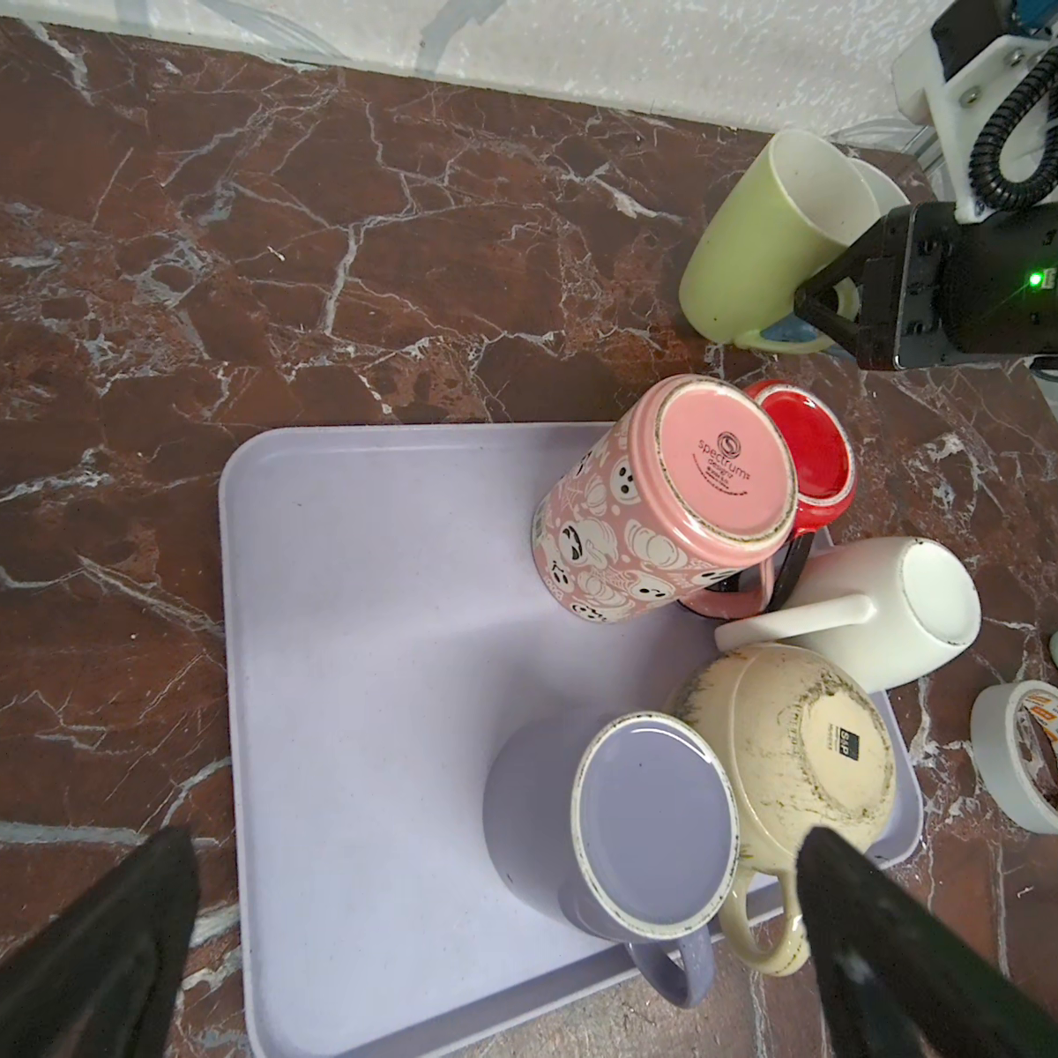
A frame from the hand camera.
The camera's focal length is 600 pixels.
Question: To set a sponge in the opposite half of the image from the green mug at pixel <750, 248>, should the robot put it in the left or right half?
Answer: left

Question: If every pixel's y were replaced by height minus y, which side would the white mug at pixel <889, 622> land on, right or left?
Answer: right

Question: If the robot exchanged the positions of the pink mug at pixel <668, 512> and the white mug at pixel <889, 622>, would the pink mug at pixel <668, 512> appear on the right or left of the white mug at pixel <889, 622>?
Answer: right

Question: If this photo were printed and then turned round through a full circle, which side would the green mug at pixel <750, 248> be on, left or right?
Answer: right

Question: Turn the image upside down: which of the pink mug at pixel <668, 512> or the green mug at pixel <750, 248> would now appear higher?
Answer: the pink mug

